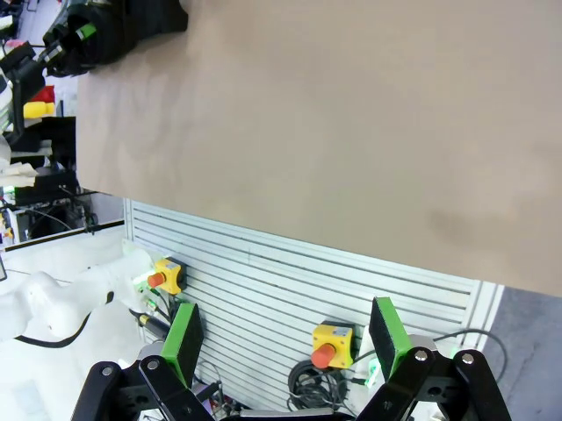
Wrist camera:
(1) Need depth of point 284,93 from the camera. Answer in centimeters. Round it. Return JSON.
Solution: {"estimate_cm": 45}
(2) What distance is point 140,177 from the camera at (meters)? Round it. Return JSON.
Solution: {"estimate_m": 0.67}
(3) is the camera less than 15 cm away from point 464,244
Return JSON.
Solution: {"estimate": false}
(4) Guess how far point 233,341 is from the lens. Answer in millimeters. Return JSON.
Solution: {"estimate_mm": 814}
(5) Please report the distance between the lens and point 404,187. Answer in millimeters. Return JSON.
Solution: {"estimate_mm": 391}
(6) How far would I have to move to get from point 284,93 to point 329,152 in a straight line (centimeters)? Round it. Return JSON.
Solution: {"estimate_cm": 11}
